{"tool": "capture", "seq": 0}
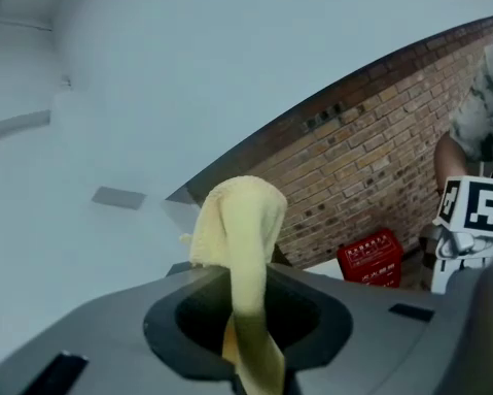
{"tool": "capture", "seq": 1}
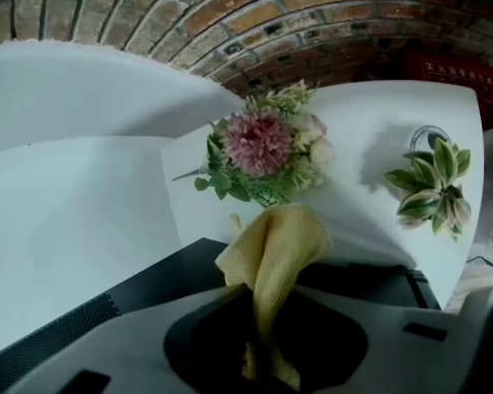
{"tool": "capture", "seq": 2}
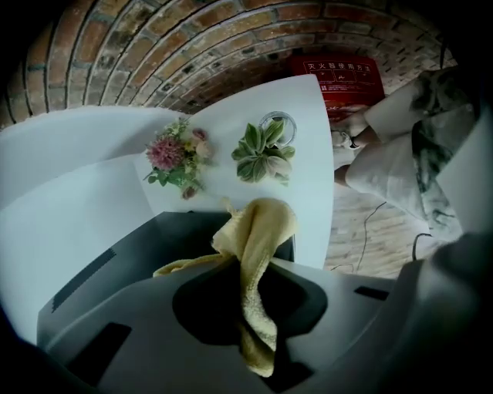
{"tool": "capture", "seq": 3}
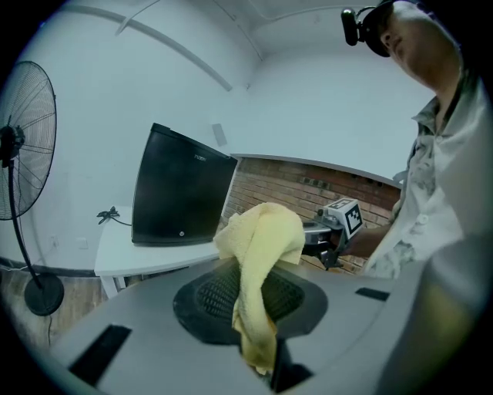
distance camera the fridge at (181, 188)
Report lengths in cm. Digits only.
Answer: 42.7
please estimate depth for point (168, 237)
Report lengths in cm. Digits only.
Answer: 43.3
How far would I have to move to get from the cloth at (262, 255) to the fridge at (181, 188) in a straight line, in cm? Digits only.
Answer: 44.2
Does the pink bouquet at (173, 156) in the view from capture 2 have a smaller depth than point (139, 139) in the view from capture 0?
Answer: yes
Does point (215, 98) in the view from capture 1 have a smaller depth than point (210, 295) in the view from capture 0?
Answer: no
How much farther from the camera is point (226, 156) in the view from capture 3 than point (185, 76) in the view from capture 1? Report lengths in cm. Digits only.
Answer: 17.3
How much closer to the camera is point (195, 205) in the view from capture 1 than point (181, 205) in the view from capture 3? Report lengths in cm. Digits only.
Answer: 12.1
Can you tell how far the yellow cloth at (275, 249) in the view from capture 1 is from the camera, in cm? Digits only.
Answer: 8.8
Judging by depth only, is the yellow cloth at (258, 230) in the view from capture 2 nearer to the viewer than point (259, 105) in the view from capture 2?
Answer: yes
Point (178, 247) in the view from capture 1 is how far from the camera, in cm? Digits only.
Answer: 38.9
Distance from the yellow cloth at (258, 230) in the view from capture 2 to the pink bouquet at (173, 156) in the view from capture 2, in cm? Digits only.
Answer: 19.8
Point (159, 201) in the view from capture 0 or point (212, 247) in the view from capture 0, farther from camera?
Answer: point (159, 201) in the view from capture 0
